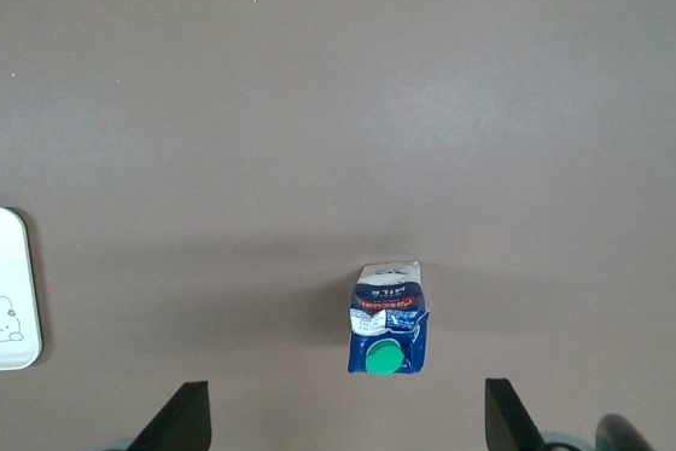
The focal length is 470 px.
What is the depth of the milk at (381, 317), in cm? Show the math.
Actual size: about 7.3 cm
Edge pixels: (349, 317), (427, 319)
Apparent size = sqrt((427 - 349)^2 + (319 - 317)^2) = 78 px
Distance = focal length * actual size / apparent size = 470 * 7.3 / 78 = 44.0 cm
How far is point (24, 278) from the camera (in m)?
0.62
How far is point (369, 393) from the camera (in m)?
0.64
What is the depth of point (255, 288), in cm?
62.0
